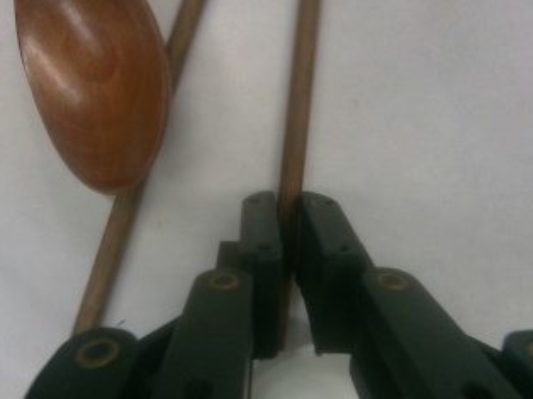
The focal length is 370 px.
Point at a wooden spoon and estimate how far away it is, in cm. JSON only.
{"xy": [94, 55], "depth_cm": 8.6}
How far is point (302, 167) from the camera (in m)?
0.106
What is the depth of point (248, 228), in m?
0.079
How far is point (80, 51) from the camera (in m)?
0.087
